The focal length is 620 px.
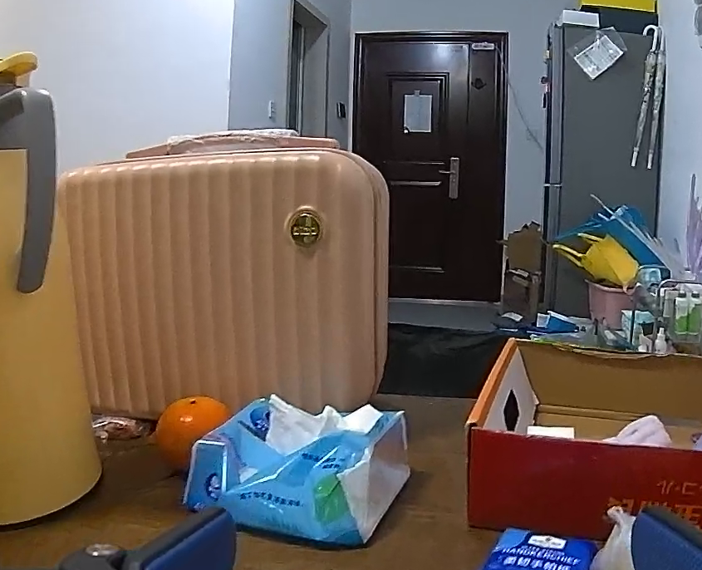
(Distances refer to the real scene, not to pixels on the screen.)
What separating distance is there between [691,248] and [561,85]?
3.500 ft

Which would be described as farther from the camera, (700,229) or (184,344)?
(700,229)

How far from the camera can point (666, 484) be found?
1.032 feet

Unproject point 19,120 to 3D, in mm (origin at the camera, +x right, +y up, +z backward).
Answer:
(-220, 112, -359)

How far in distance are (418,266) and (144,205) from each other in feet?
14.290

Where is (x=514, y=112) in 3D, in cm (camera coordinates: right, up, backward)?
(117.9, 130.5, -439.9)

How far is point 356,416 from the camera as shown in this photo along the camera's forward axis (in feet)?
1.329

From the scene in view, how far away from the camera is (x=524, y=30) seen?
426.1 cm

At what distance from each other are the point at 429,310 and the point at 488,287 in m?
0.507

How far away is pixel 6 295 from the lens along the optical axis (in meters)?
0.347

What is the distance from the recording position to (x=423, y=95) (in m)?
4.558

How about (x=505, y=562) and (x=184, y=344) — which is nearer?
(x=505, y=562)

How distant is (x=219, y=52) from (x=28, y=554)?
2.631 m

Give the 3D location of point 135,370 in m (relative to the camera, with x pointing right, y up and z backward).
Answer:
(-0.190, -0.070, -0.518)

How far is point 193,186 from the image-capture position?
48.1cm

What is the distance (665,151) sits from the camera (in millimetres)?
2614

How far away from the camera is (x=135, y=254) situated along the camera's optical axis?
49.9cm

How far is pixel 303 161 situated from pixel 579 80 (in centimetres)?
269.0

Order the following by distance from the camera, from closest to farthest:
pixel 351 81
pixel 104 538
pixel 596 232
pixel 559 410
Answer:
1. pixel 104 538
2. pixel 559 410
3. pixel 596 232
4. pixel 351 81

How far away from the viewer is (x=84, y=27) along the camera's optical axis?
2749 millimetres

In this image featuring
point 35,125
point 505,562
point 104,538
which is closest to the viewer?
point 505,562

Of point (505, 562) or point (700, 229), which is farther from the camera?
point (700, 229)

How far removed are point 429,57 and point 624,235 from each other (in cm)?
263.8
